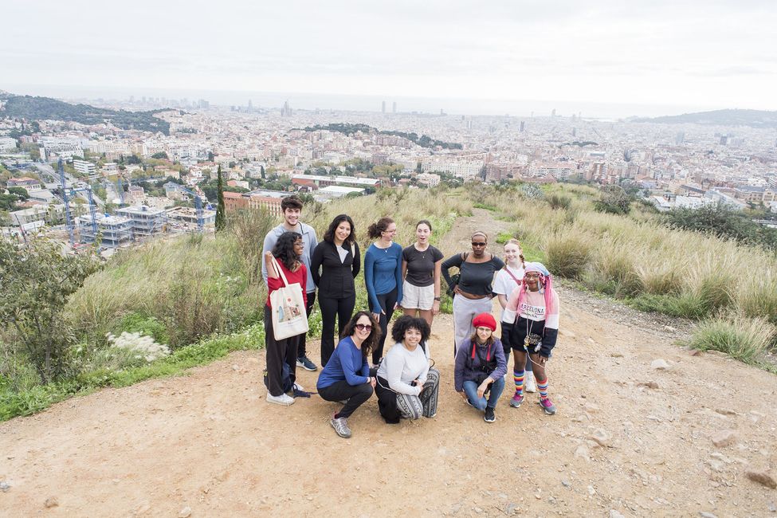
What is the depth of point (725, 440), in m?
3.264
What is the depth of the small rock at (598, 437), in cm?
327.7
